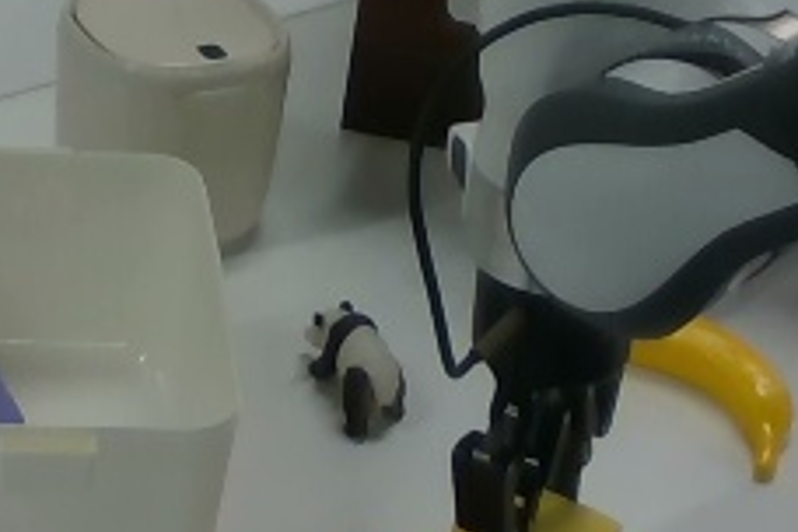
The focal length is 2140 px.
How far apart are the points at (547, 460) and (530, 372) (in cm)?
5.5
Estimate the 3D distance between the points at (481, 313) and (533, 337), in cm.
3.0
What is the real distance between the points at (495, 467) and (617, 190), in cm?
23.1
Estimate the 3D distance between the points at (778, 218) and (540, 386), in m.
0.245
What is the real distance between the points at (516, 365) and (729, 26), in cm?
20.5
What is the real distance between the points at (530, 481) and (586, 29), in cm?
24.2
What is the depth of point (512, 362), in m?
0.964
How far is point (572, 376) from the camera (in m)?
0.960
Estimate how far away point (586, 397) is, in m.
1.007
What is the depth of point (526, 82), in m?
0.884
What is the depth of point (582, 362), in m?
0.957
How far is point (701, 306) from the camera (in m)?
0.785
